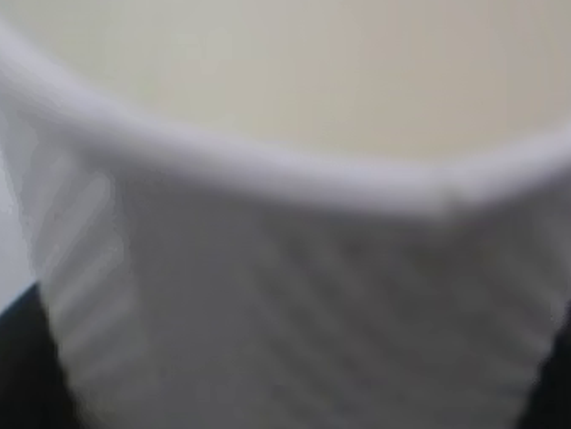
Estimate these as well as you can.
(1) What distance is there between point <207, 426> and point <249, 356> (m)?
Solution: 0.013m
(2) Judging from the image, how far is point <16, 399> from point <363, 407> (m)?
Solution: 0.040m
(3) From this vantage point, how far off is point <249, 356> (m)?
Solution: 0.069m
